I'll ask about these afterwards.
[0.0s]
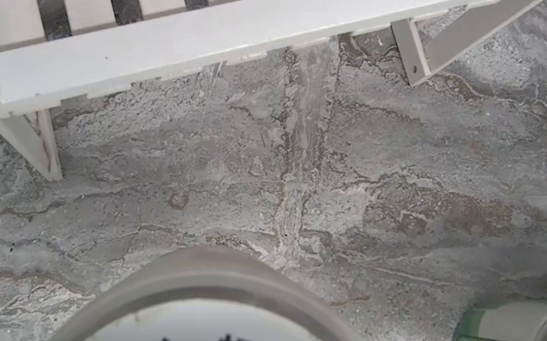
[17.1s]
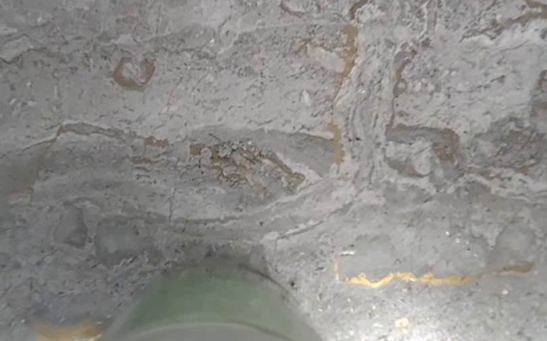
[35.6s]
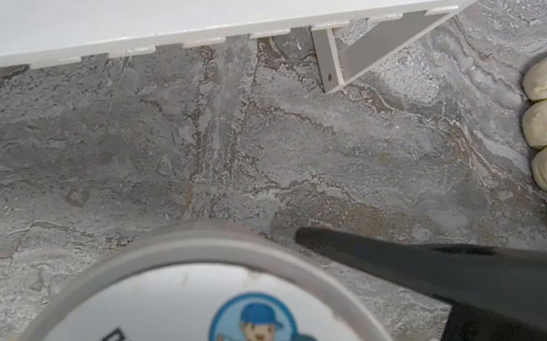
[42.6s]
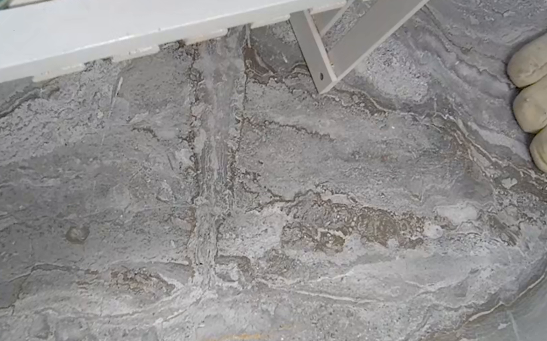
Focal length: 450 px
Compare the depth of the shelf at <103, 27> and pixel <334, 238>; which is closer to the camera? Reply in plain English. From the camera's viewpoint, the closer of the shelf at <103, 27> and pixel <334, 238> is the shelf at <103, 27>.
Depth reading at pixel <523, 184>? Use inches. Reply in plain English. Pixel <523, 184> sits 16.6 inches from the camera.
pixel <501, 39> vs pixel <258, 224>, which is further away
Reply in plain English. Of pixel <501, 39> and pixel <258, 224>, the one with the larger depth is pixel <501, 39>.
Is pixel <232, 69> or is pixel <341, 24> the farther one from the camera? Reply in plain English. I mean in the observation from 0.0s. Between pixel <232, 69> and pixel <341, 24>, the one lying at greater depth is pixel <232, 69>.
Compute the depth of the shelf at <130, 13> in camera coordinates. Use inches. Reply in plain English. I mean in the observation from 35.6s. The shelf at <130, 13> has a depth from the camera of 6.8 inches.
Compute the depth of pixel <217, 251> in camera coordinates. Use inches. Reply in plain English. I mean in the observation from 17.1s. Relative to the camera, pixel <217, 251> sits at a depth of 6.3 inches.
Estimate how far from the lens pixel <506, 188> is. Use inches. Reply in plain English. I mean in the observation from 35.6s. Measured from the camera, pixel <506, 188> is 16.6 inches away.
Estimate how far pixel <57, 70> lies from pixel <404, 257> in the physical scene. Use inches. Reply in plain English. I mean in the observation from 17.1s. The segment joining pixel <404, 257> and pixel <57, 70> has a length of 5.4 inches.
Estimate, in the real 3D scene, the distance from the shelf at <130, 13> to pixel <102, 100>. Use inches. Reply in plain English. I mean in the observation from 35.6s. Measured point to point, the shelf at <130, 13> and pixel <102, 100> are 5.7 inches apart.
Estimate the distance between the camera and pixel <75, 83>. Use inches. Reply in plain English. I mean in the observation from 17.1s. As far as I can tell, pixel <75, 83> is 6.1 inches from the camera.
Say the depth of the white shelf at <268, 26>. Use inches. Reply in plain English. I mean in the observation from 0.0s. The photo places the white shelf at <268, 26> at a depth of 7.9 inches.
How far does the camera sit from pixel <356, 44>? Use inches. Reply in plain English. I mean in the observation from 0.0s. Pixel <356, 44> appears at a camera distance of 14.9 inches.
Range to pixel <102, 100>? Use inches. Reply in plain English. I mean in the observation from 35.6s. Seen from the camera, pixel <102, 100> lies at a depth of 11.8 inches.
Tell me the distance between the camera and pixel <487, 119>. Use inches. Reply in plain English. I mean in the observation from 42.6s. Along the camera's viewing axis, pixel <487, 119> is 16.8 inches out.
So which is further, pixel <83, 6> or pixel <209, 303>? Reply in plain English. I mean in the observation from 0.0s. As for pixel <83, 6> and pixel <209, 303>, the farther away is pixel <83, 6>.
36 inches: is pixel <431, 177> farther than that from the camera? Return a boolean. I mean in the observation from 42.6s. False
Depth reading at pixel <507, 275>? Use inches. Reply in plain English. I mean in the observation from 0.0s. The z-distance from the camera to pixel <507, 275> is 14.6 inches.
